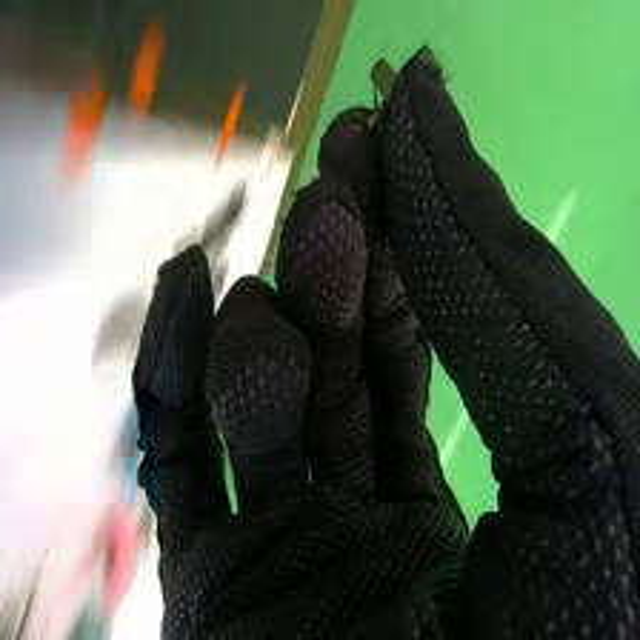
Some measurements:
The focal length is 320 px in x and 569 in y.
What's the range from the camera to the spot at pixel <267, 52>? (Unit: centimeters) 22.9
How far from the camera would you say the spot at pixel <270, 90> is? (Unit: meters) 0.254
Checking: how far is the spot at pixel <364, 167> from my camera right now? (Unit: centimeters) 8.1
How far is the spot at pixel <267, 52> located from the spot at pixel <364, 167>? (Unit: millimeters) 178
